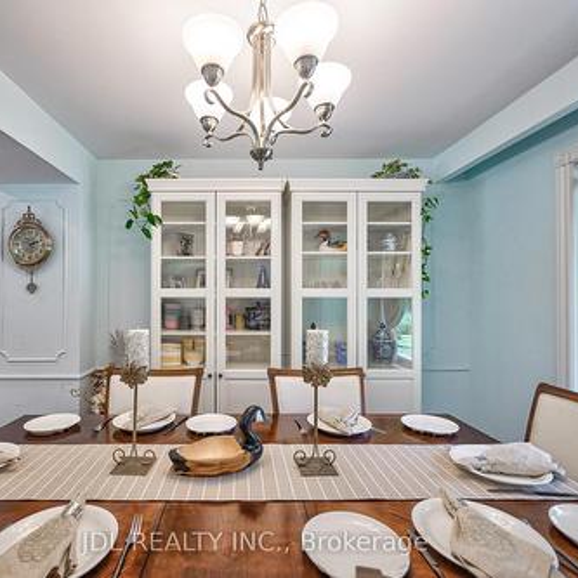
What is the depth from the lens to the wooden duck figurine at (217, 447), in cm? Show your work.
Edge pixels: (172, 469), (266, 418)
Actual size across the view ≈ 32.4 cm
Apparent size = √((266 - 172)² + (469 - 418)²) = 107 px
Focal length ≈ 340 px
Depth = focal length · actual size / apparent size = 340 · 32.4 / 107 = 103.0 cm
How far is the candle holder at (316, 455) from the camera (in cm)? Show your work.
Edge pixels: (310, 365), (315, 476)
Actual size across the view ≈ 35.2 cm
Apparent size = √((315 - 310)² + (476 - 365)²) = 111 px
Depth = focal length · actual size / apparent size = 340 · 35.2 / 111 = 107.8 cm
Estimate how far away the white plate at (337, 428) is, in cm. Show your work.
Edge pixels: (308, 424), (372, 426)
Actual size across the view ≈ 24.9 cm
Apparent size = √((372 - 308)² + (426 - 424)²) = 64 px
Depth = focal length · actual size / apparent size = 340 · 24.9 / 64 = 132.3 cm
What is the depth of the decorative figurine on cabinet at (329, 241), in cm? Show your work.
Edge pixels: (317, 240), (346, 240)
Actual size across the view ≈ 21.4 cm
Apparent size = 346 - 317 = 29 px
Depth = focal length · actual size / apparent size = 340 · 21.4 / 29 = 250.9 cm
